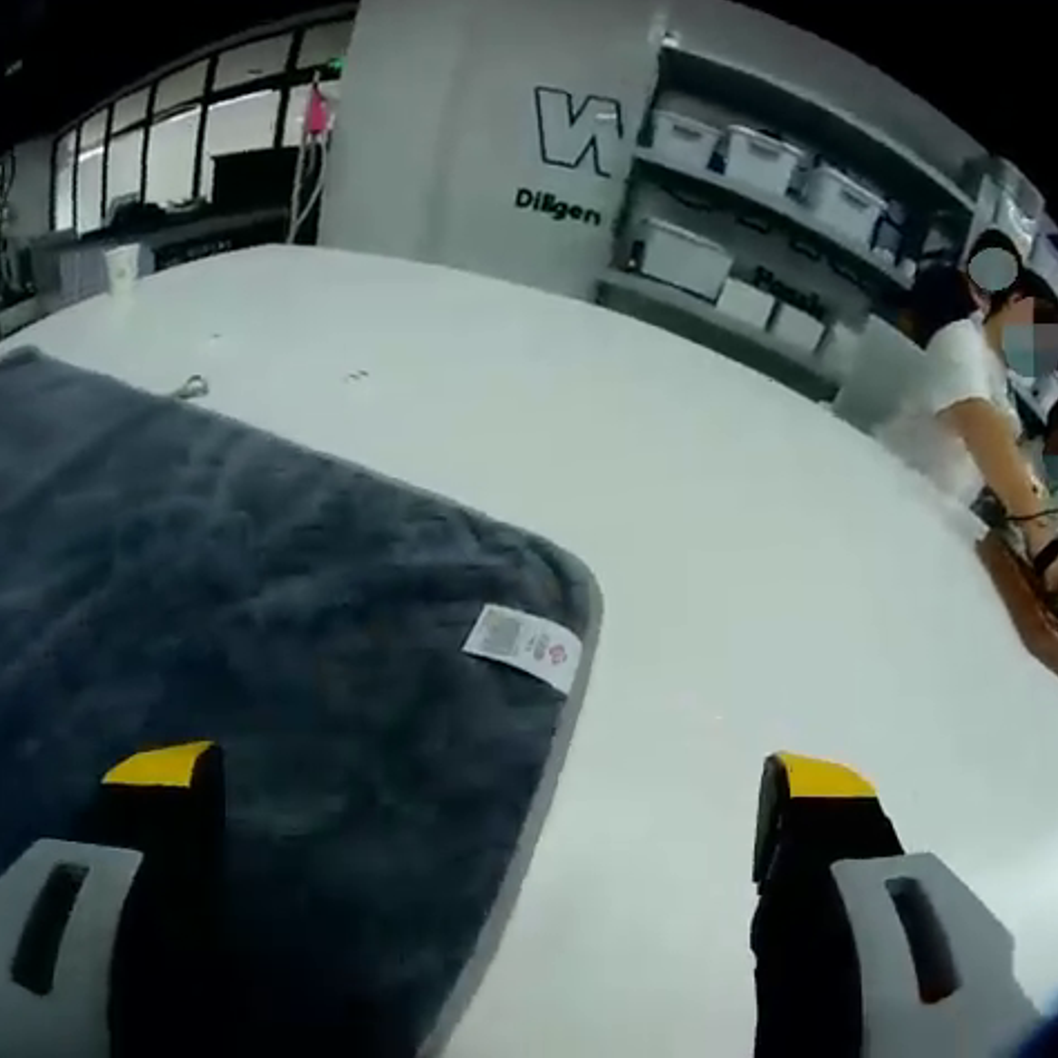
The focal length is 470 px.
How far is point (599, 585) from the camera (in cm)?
25.1
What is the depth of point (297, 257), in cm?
78.7
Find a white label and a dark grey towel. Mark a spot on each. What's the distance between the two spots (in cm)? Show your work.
White label: pixel (518, 639), depth ≈ 20.9 cm
Dark grey towel: pixel (110, 572), depth ≈ 18.9 cm
Difference in the image plane ≈ 20.8 cm
Depth difference = 20.9 − 18.9 = 2.0 cm
Straight-line distance = √(difference in the image plane² + depth difference²) = √(20.8² + 2.0²) = 20.9 cm
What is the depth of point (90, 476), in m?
0.23
